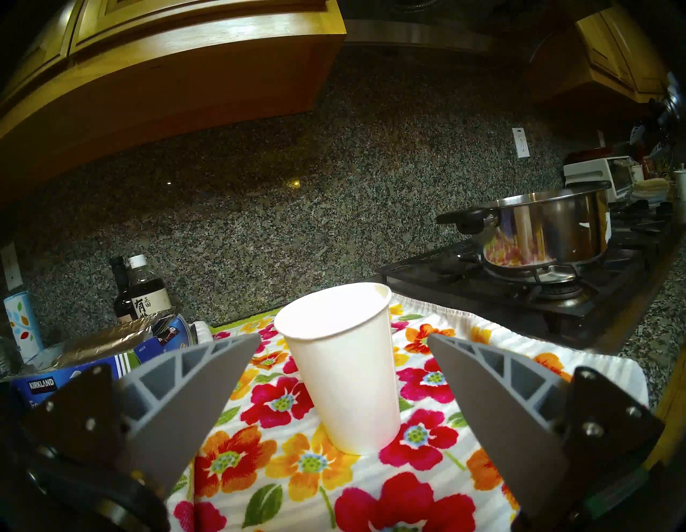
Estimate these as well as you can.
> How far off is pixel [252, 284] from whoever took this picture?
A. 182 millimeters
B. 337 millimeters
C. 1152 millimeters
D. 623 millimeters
D
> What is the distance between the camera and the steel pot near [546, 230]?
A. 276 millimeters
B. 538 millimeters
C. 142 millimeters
A
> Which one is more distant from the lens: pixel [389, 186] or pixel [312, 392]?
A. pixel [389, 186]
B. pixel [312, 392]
A
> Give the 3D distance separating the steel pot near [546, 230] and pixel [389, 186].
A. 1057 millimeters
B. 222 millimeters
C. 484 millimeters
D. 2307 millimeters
C
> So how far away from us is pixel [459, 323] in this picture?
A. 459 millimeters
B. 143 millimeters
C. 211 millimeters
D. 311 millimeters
D
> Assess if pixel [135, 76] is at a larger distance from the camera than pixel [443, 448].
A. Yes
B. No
A
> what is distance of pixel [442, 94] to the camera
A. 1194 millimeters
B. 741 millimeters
B
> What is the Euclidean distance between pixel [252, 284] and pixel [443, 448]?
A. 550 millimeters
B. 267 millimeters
A
